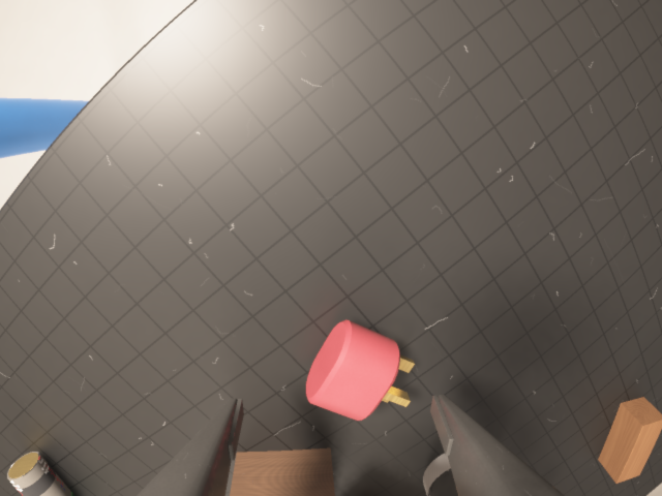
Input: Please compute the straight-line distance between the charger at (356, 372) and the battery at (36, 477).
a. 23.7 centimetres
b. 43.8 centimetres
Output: a
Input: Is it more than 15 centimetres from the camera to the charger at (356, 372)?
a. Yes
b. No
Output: a
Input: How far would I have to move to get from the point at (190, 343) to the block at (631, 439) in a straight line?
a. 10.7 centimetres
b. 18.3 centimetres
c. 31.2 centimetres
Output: c
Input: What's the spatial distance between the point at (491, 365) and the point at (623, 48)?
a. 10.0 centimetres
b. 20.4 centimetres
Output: b
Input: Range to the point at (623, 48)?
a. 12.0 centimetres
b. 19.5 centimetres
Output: b
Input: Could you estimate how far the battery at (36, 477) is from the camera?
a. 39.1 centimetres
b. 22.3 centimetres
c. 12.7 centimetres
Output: b
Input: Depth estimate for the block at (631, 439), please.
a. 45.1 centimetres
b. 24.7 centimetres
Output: b
